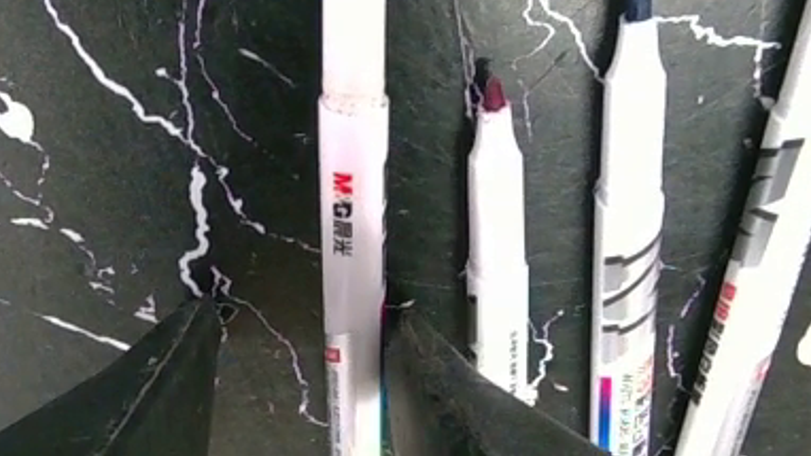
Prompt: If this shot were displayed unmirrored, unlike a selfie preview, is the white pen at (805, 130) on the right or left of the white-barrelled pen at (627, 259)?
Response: right

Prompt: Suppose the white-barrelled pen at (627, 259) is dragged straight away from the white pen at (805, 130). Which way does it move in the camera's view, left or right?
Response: left

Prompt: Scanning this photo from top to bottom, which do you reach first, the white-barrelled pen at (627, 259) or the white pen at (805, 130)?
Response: the white pen

